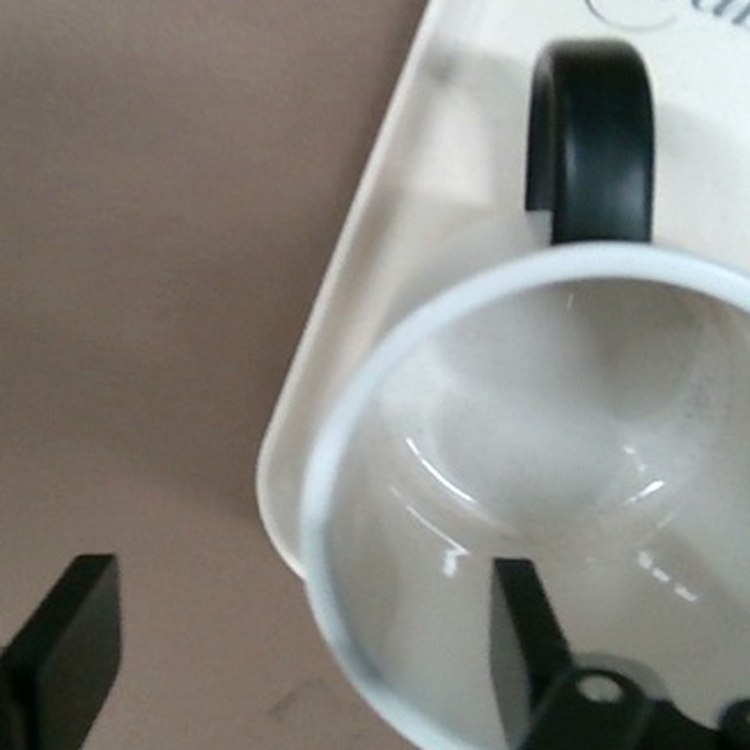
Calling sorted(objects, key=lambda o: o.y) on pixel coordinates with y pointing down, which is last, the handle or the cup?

The cup

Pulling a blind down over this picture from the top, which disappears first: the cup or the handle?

The handle

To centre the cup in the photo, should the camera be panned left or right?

Right

